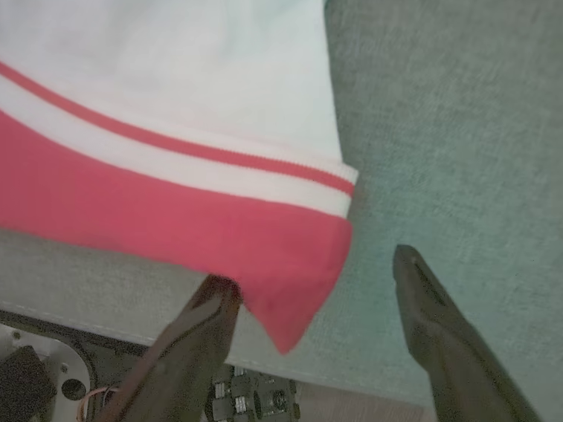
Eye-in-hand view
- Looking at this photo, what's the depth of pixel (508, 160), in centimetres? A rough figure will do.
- I'd say 12 cm.
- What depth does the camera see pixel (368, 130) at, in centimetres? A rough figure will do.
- It's 12 cm away.
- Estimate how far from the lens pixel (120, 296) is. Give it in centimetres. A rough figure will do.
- Around 16 cm.
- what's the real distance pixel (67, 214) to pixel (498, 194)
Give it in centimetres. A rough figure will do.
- I'd say 15 cm.
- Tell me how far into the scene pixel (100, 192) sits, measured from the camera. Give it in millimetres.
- 124 mm or so.
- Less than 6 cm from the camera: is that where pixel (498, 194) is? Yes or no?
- No
